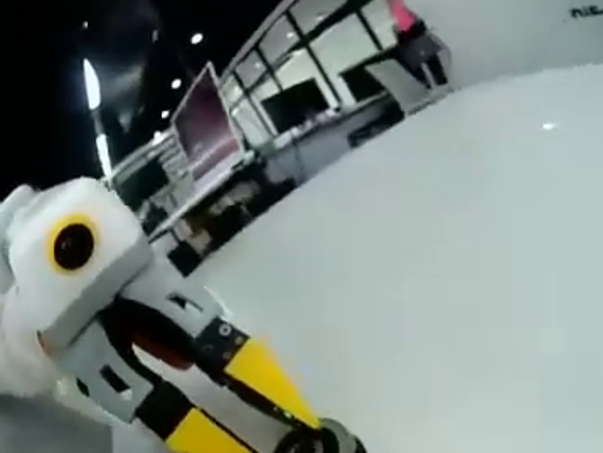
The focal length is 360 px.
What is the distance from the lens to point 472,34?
5.888ft

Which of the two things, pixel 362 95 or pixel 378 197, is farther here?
pixel 362 95

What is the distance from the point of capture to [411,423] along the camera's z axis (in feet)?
0.416

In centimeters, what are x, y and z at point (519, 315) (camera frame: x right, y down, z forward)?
(10.3, 3.9, 14.2)

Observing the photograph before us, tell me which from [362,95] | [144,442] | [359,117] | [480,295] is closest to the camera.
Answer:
[480,295]

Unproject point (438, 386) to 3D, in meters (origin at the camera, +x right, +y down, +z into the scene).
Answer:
(0.060, 0.069, 0.136)

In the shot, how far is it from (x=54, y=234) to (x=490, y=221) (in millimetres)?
265

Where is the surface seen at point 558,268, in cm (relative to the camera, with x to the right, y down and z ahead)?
(13.5, 1.7, 15.2)

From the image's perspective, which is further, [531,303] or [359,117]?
[359,117]

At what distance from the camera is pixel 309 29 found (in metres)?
3.522

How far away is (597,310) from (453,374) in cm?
7.5

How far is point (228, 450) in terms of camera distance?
118 millimetres

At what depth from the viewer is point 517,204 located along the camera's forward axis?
230 millimetres

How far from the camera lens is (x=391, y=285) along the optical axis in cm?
23.1

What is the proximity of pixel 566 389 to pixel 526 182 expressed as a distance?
203 millimetres

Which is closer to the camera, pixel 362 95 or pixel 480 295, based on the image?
pixel 480 295

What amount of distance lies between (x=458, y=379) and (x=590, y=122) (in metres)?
0.352

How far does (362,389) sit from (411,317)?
5.3 cm

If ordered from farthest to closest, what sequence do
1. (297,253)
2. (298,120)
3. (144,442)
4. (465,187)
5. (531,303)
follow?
(298,120) > (297,253) > (465,187) > (144,442) > (531,303)

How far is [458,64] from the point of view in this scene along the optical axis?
2018 mm

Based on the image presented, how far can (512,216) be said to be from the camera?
0.220 m

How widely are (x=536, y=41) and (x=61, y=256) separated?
2.216 metres

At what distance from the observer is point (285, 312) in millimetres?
286
